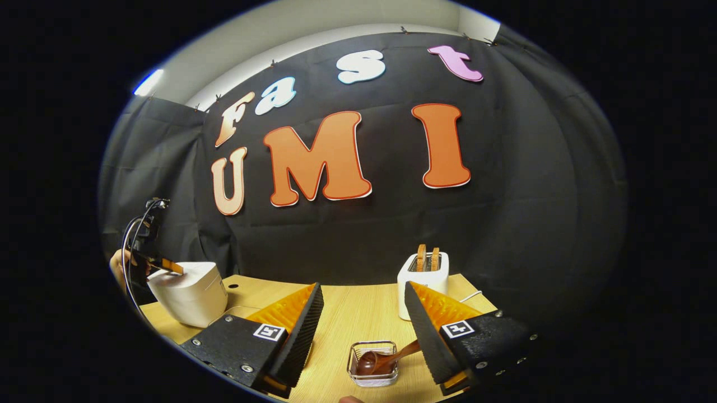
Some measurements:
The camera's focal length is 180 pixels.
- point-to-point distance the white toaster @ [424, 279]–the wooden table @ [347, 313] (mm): 314
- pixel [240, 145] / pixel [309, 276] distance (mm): 709
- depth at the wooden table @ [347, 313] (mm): 497
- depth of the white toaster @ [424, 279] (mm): 370
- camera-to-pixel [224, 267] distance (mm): 731
